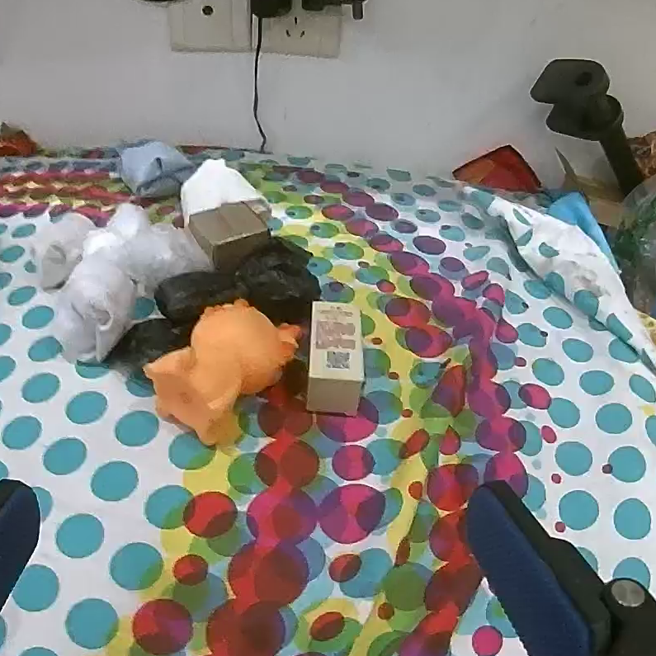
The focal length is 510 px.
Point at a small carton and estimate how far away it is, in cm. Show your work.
Location: (335, 368)
Endpoints: (308, 356), (363, 359)
Size in pixels = √((363 − 308)² + (359 − 356)²) = 55 px
True size ≈ 3.0 cm
Depth = focal length × true size ÷ size in pixels = 510 × 3.0 ÷ 55 = 27.8 cm
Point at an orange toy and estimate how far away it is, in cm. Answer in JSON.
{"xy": [226, 368], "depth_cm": 24.9}
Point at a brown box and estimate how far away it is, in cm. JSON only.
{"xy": [228, 232], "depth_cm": 33.0}
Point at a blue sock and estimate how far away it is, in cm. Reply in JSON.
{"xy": [152, 162], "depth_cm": 41.7}
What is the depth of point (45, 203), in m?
0.458
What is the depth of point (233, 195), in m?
0.369
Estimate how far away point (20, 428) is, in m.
0.268
